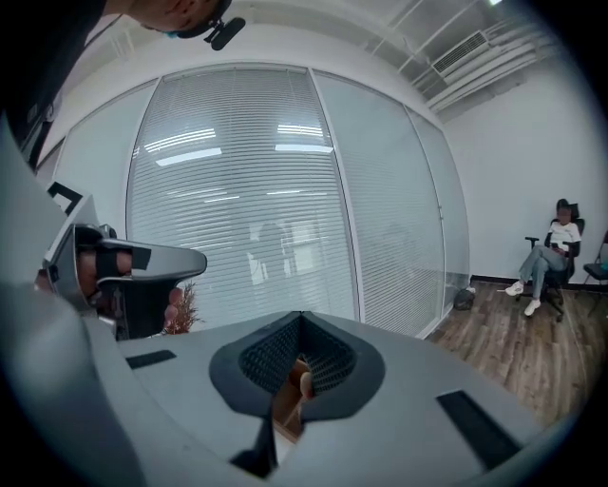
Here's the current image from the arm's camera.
Looking through the camera, the surface at (294, 188) is about 644mm away.
Measured from the camera, the farther of the surface at (426, 270) and the surface at (222, 318) is the surface at (426, 270).
The range from the camera to the surface at (263, 179) is 604mm.
The surface at (273, 174) appears at a camera distance of 616mm.
The surface at (261, 115) sits 599mm from the camera.
The depth of the surface at (281, 255) is 621mm.
